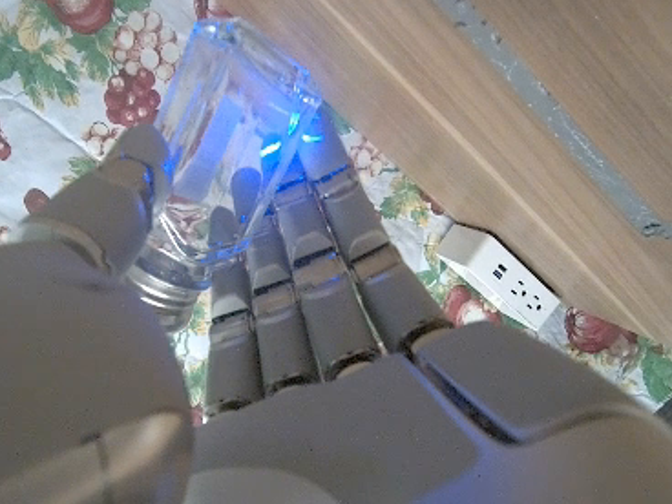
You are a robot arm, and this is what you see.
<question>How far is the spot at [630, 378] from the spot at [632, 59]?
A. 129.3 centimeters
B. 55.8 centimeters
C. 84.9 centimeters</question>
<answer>B</answer>
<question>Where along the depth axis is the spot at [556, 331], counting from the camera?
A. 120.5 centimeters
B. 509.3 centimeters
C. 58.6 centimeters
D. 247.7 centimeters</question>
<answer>C</answer>
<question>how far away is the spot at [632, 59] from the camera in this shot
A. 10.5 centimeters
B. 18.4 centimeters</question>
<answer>B</answer>
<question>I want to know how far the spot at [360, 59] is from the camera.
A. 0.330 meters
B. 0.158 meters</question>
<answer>A</answer>
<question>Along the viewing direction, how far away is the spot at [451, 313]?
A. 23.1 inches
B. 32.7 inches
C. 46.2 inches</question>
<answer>A</answer>
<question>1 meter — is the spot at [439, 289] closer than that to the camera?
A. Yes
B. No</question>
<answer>A</answer>
